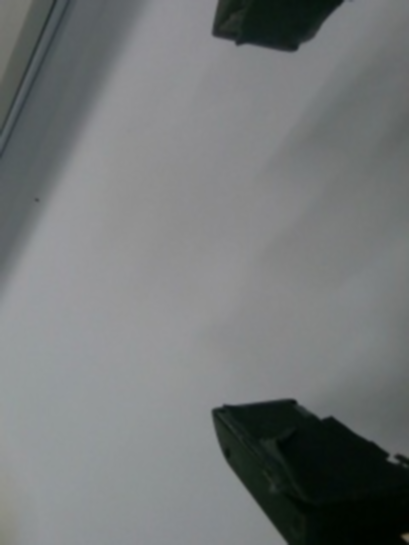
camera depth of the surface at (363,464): 0.067 m.
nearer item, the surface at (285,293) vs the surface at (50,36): The surface at (285,293).
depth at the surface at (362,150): 0.118 m.
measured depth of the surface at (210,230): 0.149 m.
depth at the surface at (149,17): 0.152 m.
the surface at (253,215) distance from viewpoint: 0.140 m.
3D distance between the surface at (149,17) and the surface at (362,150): 0.106 m.
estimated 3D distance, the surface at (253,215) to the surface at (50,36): 0.140 m.
